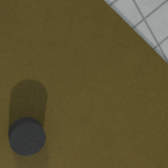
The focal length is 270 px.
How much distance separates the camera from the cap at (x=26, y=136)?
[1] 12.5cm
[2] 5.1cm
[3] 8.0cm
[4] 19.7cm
[4] 19.7cm
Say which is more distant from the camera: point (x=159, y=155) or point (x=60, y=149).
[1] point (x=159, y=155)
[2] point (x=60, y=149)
[1] point (x=159, y=155)
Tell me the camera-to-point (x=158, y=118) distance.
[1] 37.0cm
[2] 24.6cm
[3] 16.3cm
[2] 24.6cm
